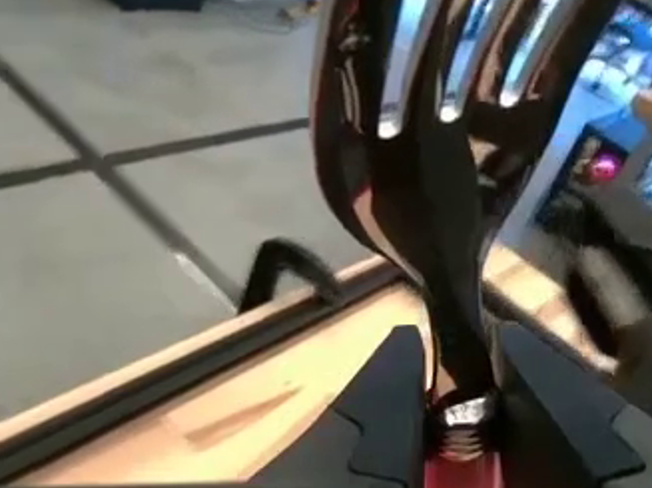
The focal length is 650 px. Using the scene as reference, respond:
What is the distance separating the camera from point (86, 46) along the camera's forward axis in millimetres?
2900

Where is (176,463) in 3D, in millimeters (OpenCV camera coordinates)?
(-102, 151, 459)

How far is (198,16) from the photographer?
11.624 ft

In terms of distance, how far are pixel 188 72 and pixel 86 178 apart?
100.2 centimetres

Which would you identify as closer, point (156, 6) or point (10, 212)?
point (10, 212)

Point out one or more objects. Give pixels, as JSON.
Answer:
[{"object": "fork", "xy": [421, 140]}]

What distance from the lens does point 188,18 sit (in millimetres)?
3479

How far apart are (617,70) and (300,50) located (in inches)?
75.59

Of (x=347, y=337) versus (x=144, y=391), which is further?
(x=347, y=337)

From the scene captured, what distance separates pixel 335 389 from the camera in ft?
1.80

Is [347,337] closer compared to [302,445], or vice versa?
[302,445]

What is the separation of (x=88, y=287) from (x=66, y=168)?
1.852 ft

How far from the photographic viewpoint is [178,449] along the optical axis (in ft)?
1.53

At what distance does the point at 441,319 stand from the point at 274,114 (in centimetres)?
284.0

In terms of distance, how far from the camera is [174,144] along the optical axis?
8.094 feet

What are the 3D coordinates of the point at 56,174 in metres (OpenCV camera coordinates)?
(-0.840, -0.220, 2.135)

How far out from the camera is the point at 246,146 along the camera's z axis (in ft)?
8.51

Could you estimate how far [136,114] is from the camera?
8.418ft
